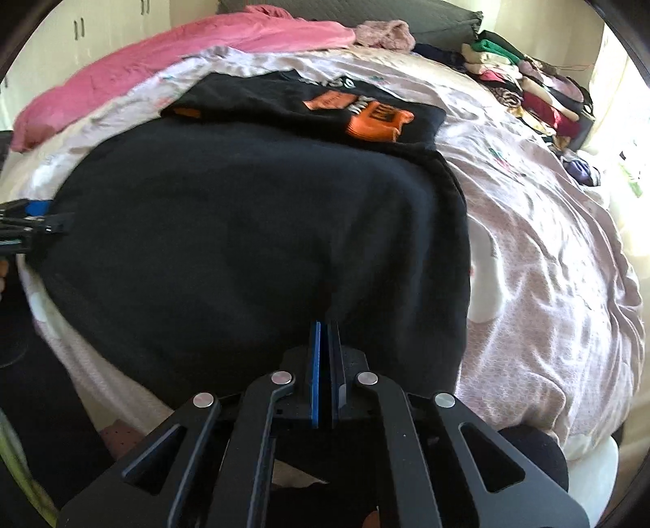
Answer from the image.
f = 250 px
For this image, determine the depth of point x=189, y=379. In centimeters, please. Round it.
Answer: About 11 centimeters
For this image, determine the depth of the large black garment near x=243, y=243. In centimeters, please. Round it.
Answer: About 15 centimeters
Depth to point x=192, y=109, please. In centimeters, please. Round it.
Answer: About 23 centimeters
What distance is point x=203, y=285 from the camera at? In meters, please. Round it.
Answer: About 0.13 meters
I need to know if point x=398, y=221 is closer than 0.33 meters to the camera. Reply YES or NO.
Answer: YES
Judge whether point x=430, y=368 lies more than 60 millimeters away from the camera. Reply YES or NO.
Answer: YES
